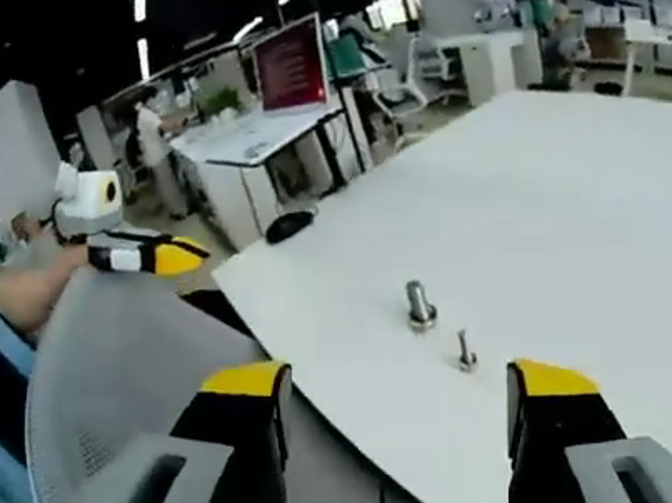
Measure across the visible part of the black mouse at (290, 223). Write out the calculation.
Real size ~ 11.1 cm
Opposite edges: (265, 237), (312, 213)
Apparent size = sqrt((312 - 265)**2 + (237 - 213)**2) = 53 px
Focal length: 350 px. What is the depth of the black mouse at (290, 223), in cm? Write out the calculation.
Depth = focal length * real size / apparent size = 350 * 11.1 / 53 = 73.3 cm
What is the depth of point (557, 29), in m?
3.490
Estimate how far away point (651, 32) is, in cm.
183.6
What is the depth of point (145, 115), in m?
3.089
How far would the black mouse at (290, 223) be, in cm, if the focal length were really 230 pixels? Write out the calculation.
Depth = focal length * real size / apparent size = 230 * 11.1 / 53 = 48.2 cm
